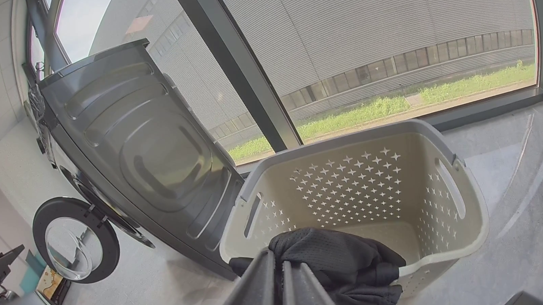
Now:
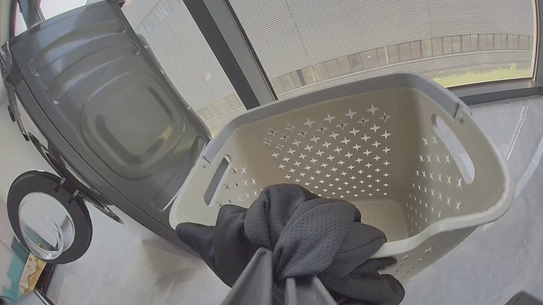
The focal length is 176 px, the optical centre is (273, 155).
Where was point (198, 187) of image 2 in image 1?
[239, 224]
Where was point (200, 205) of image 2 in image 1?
[241, 238]
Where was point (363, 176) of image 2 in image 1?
[378, 203]
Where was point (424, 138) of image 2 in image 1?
[429, 174]
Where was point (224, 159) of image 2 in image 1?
[256, 197]
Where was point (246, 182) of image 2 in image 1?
[275, 214]
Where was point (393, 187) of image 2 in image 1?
[405, 211]
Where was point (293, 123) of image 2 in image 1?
[316, 163]
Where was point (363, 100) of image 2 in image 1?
[377, 144]
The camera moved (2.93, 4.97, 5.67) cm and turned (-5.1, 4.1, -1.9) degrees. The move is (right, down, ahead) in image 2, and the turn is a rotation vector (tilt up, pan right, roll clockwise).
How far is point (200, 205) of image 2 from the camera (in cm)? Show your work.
Same point in image 1: (241, 238)
Lens distortion: too large to triangulate
Depth ≈ 27.0 cm
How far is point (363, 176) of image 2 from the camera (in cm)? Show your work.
Same point in image 1: (378, 203)
Lens distortion: too large to triangulate
Depth ≈ 40.3 cm
